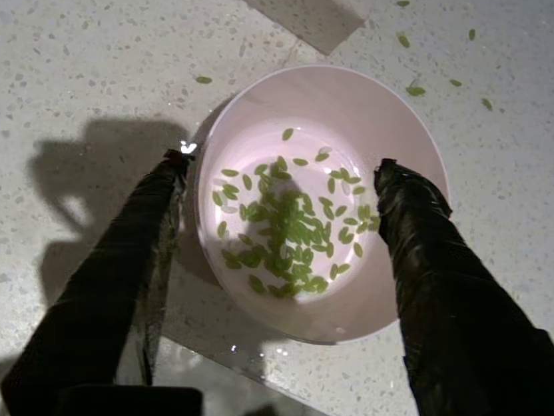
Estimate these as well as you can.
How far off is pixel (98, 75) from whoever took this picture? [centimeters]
21.0
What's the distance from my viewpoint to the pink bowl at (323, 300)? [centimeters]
23.2
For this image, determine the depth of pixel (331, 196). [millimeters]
247
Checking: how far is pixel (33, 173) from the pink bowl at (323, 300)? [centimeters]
15.8
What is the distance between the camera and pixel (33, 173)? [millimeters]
193
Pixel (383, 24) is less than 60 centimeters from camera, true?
Yes
